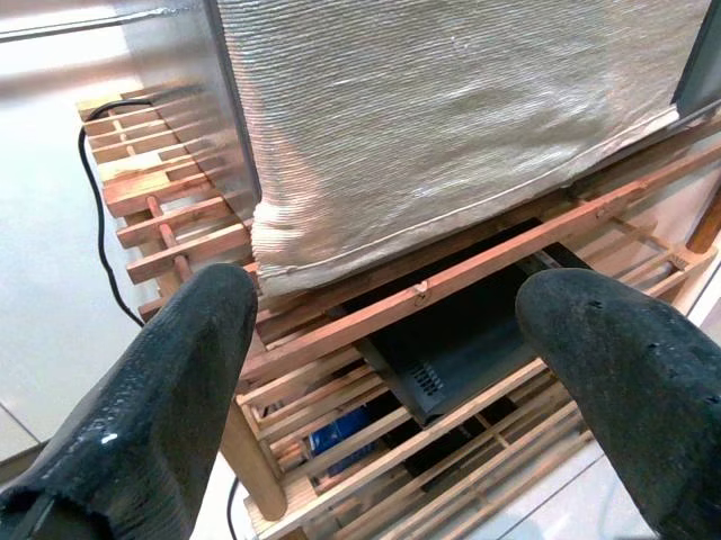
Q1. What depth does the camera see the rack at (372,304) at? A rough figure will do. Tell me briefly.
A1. 11 in, roughly.

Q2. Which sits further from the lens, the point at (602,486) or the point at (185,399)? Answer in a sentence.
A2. The point at (602,486) lies farther out.

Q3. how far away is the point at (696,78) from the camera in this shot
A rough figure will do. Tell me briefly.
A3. About 13 in.

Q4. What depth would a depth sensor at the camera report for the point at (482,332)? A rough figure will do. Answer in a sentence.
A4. The camera is 17 in from the point at (482,332).

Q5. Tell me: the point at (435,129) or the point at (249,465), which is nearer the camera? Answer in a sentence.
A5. It looks like the point at (435,129) is nearer.

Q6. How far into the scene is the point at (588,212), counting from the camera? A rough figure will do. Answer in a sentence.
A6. That's 13 in.

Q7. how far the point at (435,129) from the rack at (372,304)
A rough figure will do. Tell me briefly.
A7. Somewhere around 4 in.

